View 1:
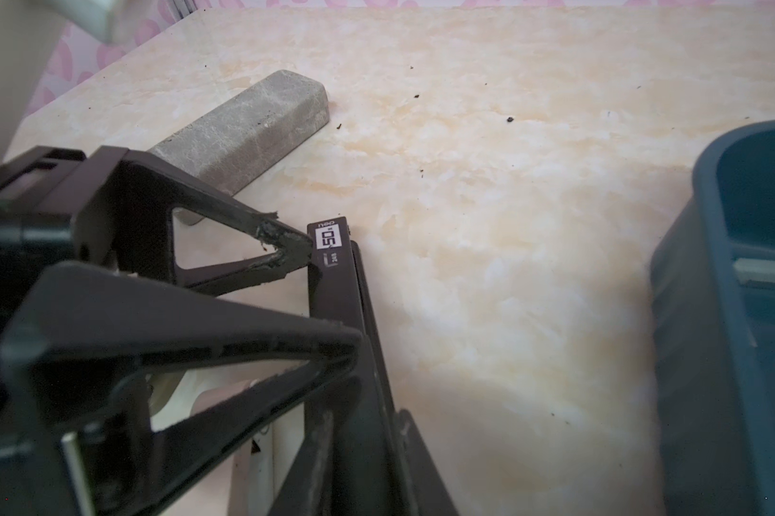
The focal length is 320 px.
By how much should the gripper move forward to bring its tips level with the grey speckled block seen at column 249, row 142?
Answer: 7.7 in forward.
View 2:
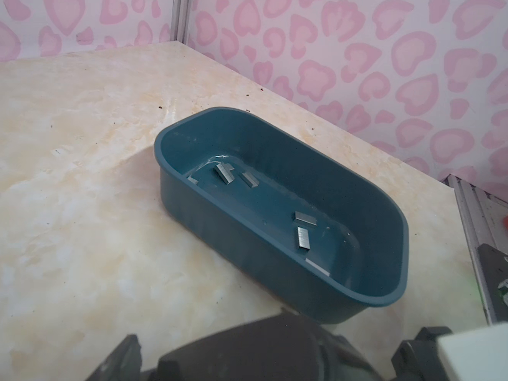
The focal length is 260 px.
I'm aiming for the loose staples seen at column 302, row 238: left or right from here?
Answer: That's right.
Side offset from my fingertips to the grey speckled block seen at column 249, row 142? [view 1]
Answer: Estimate: 3.3 in to the left.
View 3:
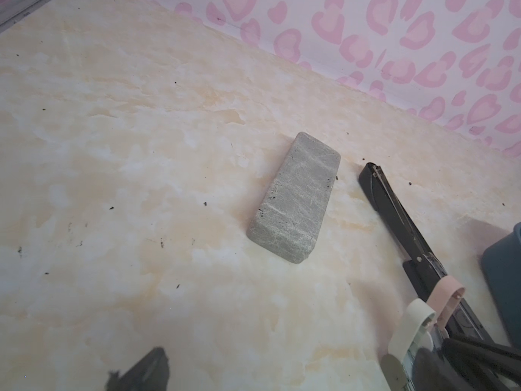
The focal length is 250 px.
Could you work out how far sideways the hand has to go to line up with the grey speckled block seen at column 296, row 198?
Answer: Best guess: 0.5 in to the right.
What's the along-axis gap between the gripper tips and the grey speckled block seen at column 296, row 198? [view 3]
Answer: Around 7.3 in forward.
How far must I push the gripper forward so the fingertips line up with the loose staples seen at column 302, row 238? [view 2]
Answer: 7.0 in in the pointing direction.
